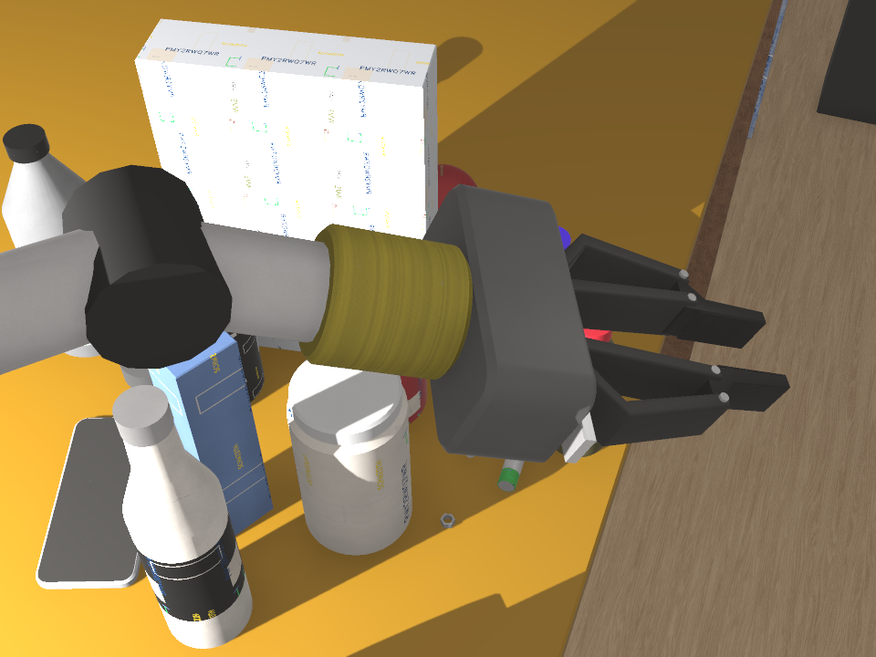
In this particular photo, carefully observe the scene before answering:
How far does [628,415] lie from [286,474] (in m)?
0.428

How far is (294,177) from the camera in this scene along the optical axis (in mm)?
771

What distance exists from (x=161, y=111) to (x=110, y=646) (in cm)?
37.0

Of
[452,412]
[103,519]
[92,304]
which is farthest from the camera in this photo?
[103,519]

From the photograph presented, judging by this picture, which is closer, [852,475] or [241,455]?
[241,455]

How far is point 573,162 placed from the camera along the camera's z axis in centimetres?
108.3

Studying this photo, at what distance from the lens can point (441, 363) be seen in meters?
0.454

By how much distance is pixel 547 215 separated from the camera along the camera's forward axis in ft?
1.621

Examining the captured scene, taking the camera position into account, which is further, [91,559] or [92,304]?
[91,559]

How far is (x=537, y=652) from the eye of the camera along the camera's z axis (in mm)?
734

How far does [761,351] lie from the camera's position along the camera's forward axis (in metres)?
2.135

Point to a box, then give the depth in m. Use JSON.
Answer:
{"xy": [220, 425], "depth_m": 0.708}

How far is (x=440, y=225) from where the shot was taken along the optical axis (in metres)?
0.499

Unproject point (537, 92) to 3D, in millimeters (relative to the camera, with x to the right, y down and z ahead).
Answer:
(108, -255, 1163)

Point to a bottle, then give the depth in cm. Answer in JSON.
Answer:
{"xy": [181, 526], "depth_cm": 63.2}

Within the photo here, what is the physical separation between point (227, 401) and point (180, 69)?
223 millimetres

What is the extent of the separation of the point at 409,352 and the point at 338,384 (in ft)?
0.858

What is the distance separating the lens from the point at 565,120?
1130 millimetres

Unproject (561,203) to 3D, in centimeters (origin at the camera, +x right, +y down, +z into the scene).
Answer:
(12.0, -12.0, 104.2)
